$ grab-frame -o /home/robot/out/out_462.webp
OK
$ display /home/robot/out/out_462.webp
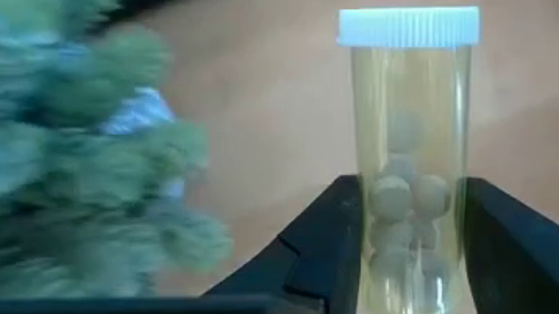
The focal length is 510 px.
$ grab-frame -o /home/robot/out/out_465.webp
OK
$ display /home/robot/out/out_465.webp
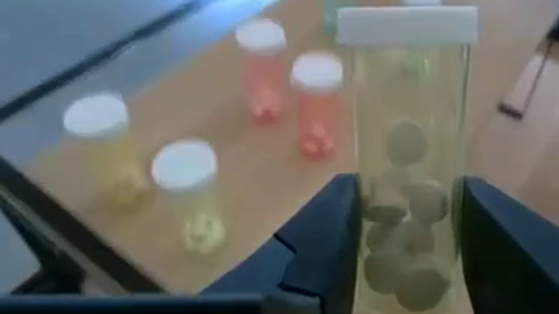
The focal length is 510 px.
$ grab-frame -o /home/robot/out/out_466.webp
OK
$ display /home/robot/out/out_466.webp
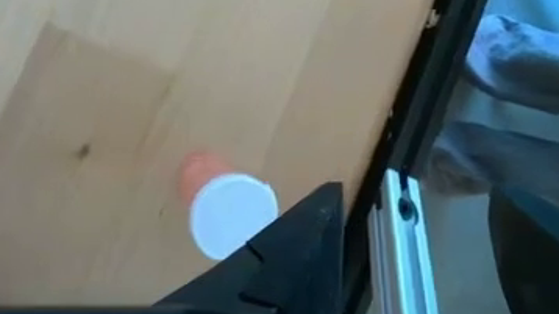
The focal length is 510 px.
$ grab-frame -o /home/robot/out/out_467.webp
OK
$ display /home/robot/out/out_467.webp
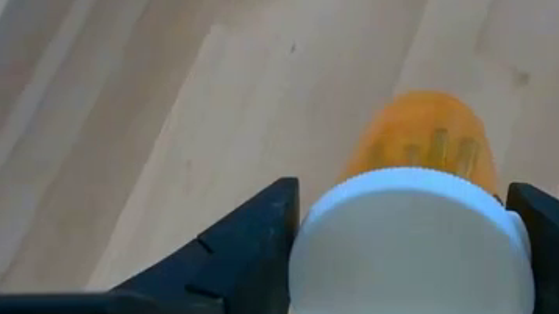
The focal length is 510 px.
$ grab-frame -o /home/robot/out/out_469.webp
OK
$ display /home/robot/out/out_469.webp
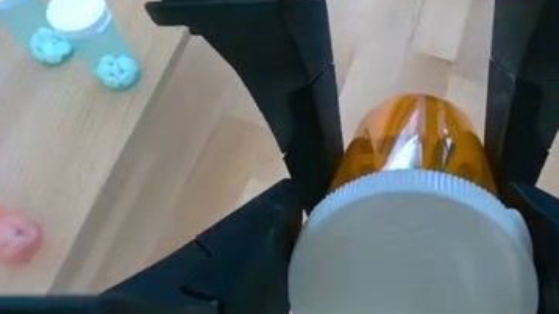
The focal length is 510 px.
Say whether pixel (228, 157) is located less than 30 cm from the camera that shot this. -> Nope
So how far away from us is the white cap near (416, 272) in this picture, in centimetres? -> 8.9
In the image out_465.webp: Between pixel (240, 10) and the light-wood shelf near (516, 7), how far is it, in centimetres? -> 190.6
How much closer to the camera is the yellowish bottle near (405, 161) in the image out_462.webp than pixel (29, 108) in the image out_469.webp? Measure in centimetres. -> 22.5
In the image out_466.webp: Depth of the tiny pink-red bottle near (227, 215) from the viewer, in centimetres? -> 14.9
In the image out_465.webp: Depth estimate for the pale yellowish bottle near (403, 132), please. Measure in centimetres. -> 9.8
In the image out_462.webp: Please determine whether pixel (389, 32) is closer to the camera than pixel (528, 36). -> Yep
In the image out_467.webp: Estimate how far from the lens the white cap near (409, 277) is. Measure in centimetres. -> 8.8
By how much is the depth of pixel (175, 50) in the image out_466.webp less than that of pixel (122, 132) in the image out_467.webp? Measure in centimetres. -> 17.6
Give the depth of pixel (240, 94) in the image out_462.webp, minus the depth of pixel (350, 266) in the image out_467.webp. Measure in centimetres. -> 11.6
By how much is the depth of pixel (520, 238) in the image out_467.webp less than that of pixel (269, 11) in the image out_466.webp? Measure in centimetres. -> 11.8
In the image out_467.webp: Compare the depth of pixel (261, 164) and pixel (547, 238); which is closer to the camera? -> pixel (547, 238)
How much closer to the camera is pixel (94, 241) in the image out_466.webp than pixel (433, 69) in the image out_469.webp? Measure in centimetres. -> 28.4
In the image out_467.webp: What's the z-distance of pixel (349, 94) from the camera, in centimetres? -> 37.1
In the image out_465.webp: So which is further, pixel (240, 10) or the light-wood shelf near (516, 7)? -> pixel (240, 10)
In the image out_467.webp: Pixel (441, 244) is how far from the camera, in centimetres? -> 8.5
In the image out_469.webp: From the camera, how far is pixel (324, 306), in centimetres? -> 9.6
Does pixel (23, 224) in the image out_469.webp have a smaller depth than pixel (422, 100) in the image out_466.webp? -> Nope
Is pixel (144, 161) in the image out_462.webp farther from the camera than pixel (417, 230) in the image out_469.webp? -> Yep
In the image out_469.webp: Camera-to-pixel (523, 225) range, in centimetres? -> 8.9
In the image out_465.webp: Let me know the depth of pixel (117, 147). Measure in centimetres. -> 27.3
